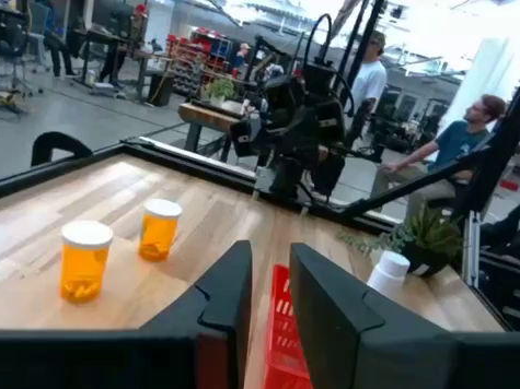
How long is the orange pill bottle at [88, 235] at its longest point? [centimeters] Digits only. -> 7.5
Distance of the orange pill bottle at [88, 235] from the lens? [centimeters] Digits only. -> 31.9
